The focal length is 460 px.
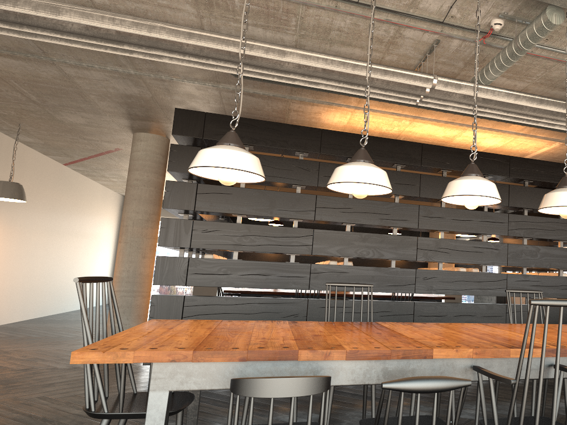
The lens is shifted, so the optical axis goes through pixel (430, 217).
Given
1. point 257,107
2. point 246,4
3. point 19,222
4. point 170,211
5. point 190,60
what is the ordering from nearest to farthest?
1. point 246,4
2. point 190,60
3. point 170,211
4. point 257,107
5. point 19,222

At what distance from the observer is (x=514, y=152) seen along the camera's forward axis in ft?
23.5

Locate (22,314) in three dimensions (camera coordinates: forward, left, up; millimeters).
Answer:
(8468, 7480, -1782)

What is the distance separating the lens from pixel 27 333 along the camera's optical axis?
698cm

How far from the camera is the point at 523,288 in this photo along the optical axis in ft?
19.4

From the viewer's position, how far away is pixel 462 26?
12.0ft

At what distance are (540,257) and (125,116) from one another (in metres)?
5.91

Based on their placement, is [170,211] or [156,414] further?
[170,211]

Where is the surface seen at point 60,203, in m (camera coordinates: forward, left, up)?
(9.57, 7.67, 0.27)

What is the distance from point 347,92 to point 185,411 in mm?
2909

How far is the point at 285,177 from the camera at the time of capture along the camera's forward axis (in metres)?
5.10

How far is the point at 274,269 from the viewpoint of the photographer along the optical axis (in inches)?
195

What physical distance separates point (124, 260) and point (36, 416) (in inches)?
155

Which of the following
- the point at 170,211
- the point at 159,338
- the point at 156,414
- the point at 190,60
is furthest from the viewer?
the point at 170,211

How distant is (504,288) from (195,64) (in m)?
4.13

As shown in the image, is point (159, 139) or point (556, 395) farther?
point (159, 139)

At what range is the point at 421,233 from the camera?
1165cm

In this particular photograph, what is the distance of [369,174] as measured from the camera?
2.39 meters

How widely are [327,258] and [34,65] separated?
22.3 ft

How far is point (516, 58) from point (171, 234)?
12.3 ft

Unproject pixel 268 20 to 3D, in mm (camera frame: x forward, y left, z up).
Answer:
(3716, 1302, 1590)

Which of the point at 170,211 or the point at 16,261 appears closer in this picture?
the point at 170,211

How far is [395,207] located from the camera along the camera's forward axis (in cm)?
547
